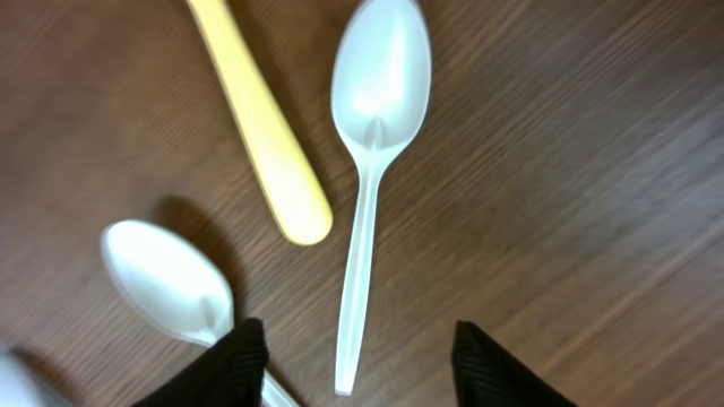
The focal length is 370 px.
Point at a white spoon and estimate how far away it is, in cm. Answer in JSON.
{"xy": [170, 280], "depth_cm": 15.3}
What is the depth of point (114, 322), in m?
0.17
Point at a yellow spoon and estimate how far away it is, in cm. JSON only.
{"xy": [285, 174], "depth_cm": 14.6}
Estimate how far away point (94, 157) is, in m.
0.16
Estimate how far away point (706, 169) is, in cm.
15.1
